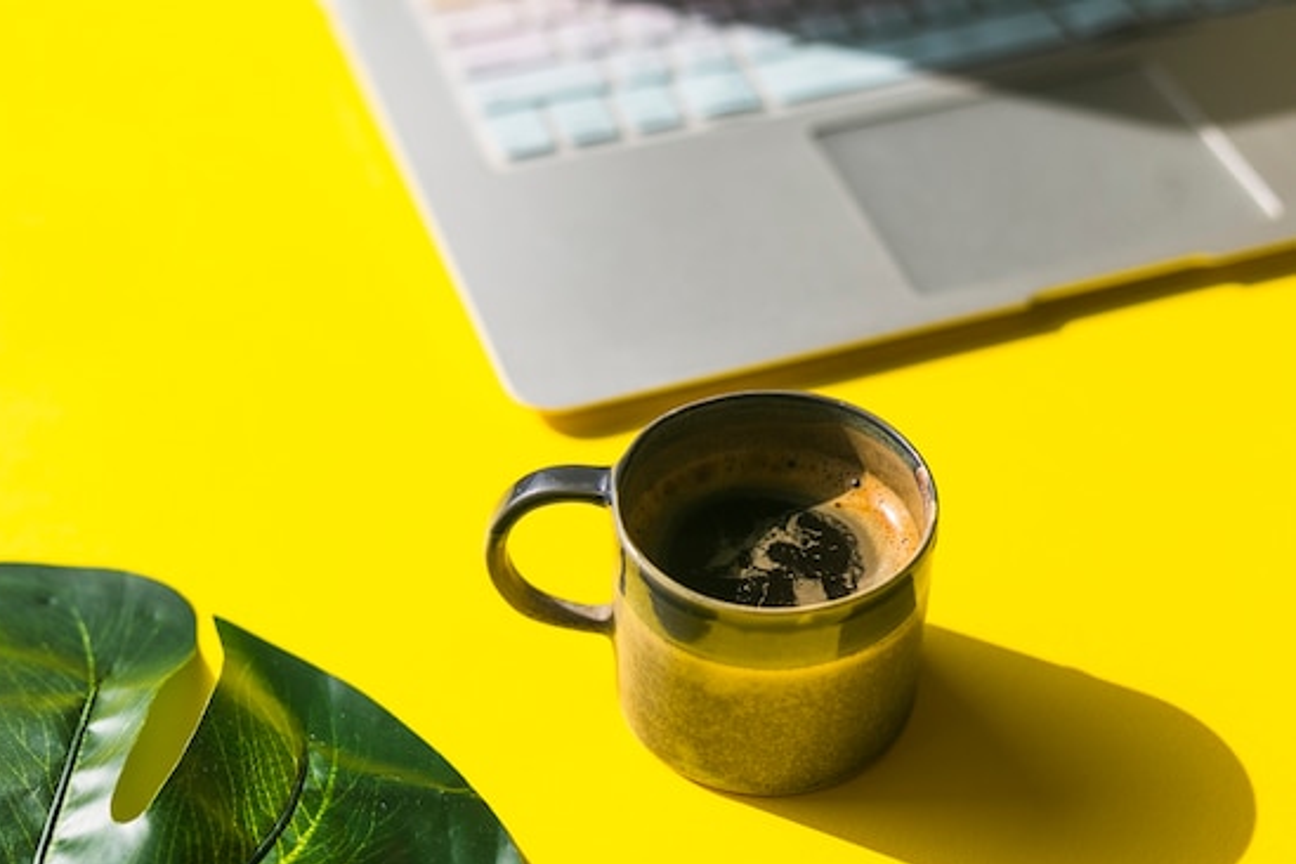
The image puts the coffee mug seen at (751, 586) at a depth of 62.2 cm.
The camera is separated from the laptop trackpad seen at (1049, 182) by 77.8 cm.
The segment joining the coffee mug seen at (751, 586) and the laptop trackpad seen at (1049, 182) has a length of 21.0 cm.
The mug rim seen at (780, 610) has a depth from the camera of 58.5 cm.
